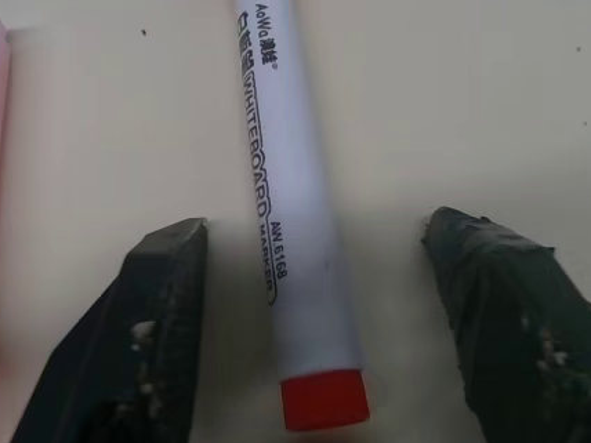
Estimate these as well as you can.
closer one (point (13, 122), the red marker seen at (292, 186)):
The red marker seen at (292, 186)
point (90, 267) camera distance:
105 mm
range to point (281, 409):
94 mm
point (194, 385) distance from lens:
92 mm
